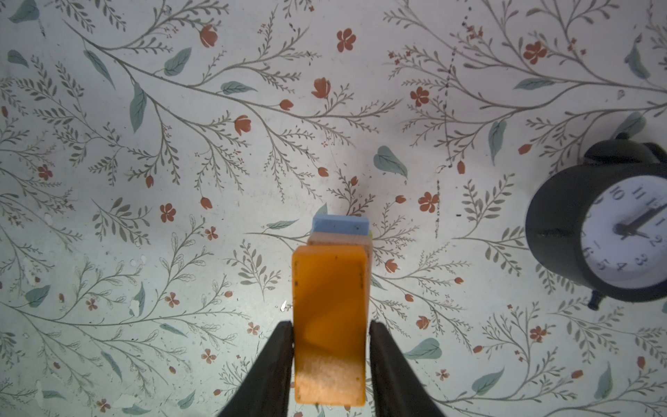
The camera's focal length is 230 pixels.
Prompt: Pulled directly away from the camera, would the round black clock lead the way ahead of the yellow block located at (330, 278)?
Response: yes

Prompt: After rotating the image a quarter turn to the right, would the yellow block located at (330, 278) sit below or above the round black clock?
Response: above

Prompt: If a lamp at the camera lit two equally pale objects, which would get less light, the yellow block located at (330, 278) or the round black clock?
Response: the round black clock

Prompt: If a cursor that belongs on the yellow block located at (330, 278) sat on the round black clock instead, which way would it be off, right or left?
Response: right

